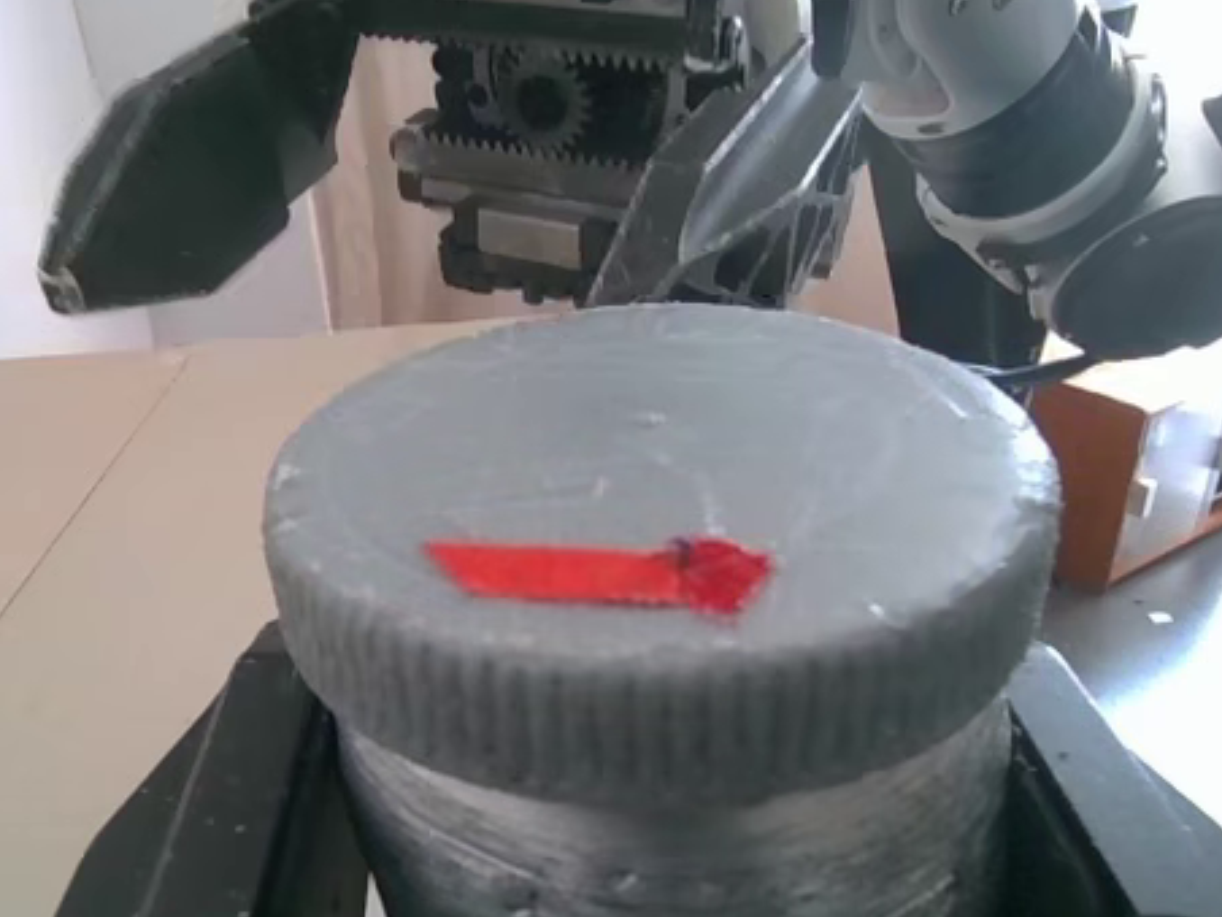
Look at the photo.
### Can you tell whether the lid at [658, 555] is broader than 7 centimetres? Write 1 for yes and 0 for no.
0

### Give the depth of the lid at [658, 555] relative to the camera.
Roughly 5.9 centimetres.

